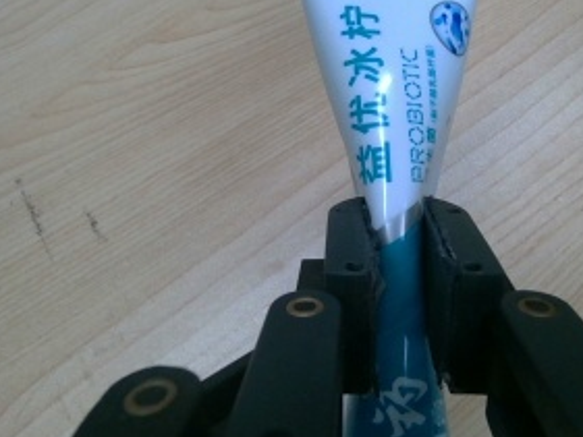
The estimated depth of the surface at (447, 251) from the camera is 8.1 cm.
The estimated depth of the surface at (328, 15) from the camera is 10.5 cm.
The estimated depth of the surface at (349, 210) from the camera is 10.1 cm.
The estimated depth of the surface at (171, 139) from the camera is 20.4 cm.
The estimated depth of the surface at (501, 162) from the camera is 17.6 cm.
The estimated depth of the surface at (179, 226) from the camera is 19.2 cm.
